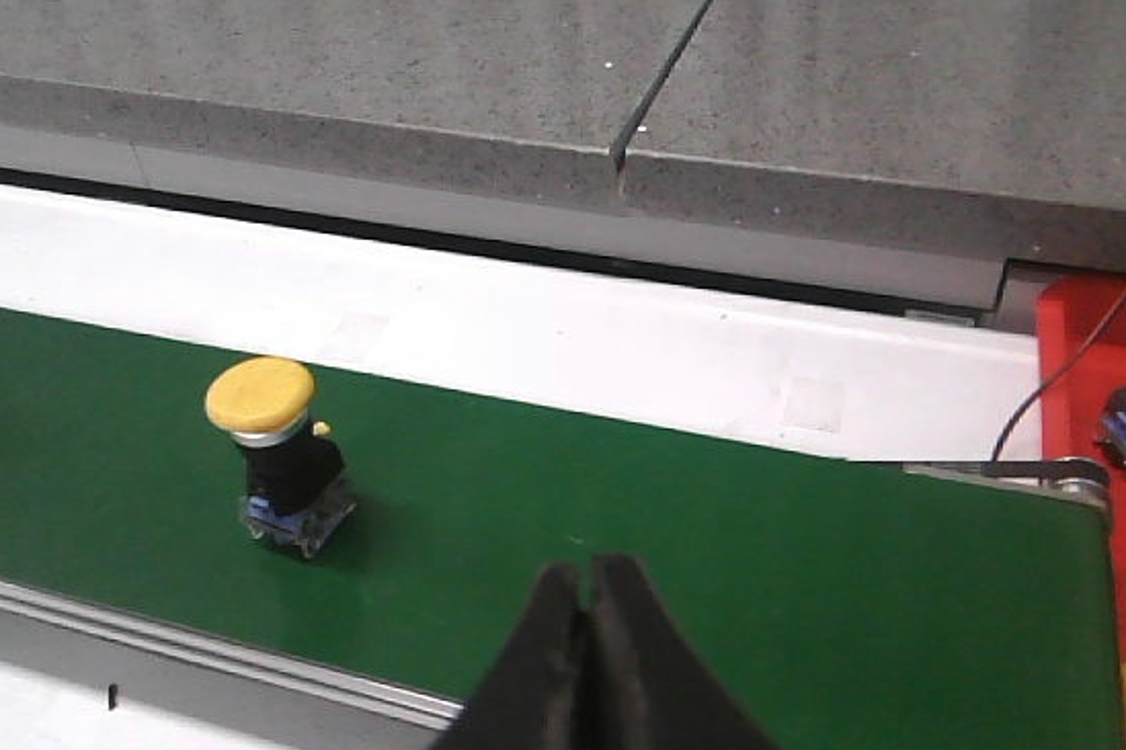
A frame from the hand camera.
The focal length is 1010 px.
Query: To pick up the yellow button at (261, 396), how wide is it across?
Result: 3.7 centimetres
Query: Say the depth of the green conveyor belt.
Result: 35.8 centimetres
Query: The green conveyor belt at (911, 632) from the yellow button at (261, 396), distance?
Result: 24.7 centimetres
